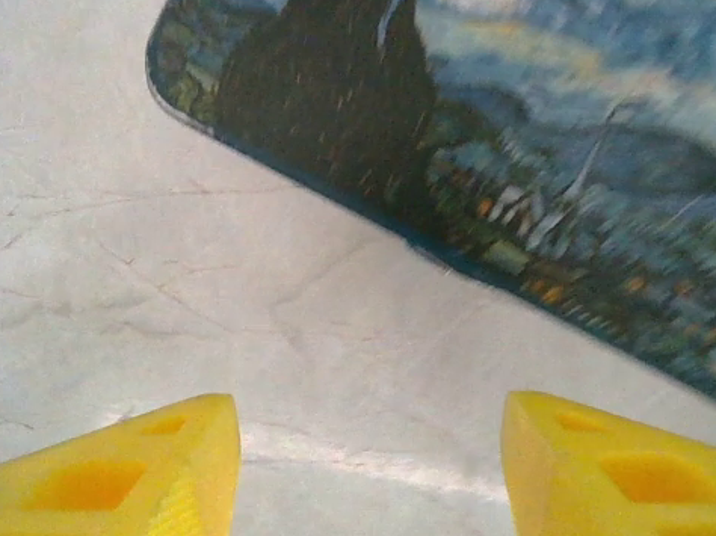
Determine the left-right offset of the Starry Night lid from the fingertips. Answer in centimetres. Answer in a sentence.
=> The left/right gap between the gripper fingers and the Starry Night lid measures 4.0 centimeters right.
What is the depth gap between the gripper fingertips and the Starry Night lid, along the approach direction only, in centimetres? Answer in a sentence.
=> To be level with the Starry Night lid, the gripper must still advance 5.8 centimeters.
